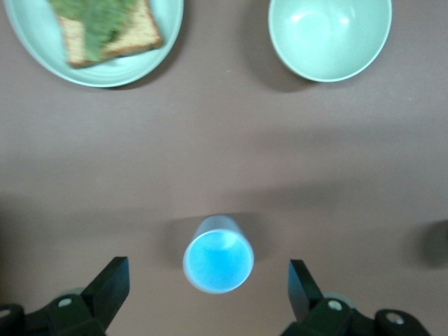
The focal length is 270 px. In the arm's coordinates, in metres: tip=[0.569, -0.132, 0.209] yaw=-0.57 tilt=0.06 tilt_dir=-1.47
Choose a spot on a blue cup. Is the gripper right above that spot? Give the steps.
Blue cup: at (218, 257)
Spot straight below the gripper: (213, 194)
Gap right in the picture ~ 0.006 m
Gap up in the picture ~ -0.085 m
Picture right, in the arm's axes = (cos(yaw), sin(yaw)) = (cos(-0.57), sin(-0.57)) = (0.842, -0.540)
Picture up, in the arm's axes = (-sin(yaw), cos(yaw)) = (0.540, 0.842)
Move = gap right * picture right + gap up * picture up = 0.006 * (0.842, -0.540) + (-0.085) * (0.540, 0.842) = (-0.041, -0.075) m
Target = tip + move = (0.569, -0.132) + (-0.041, -0.075) = (0.528, -0.207) m
Distance to move = sqrt((-0.041)**2 + (-0.075)**2) = 0.085 m
Lined up (within 0.02 m)? 0.085 >= 0.02, so no
